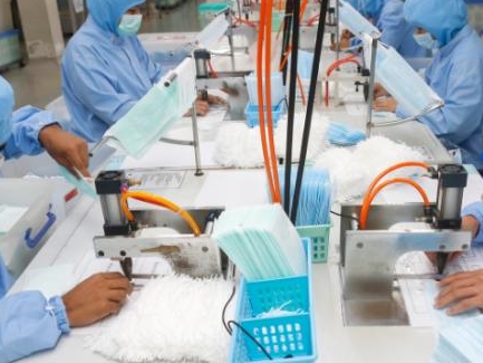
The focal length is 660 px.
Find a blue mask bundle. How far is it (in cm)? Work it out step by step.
Pixel: (261, 241)
Edge pixels: (219, 218), (306, 268)
Apparent size = sqrt((306 - 219)^2 + (268 - 218)^2) = 100 px
Real size ≈ 15.4 cm
Distance from the camera = focal length * real size / apparent size = 660 * 15.4 / 100 = 101.6 cm
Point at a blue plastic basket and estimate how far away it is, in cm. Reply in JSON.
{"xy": [276, 341], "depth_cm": 101.2}
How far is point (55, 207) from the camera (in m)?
1.68
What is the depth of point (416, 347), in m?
1.11
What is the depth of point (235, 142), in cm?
183.6
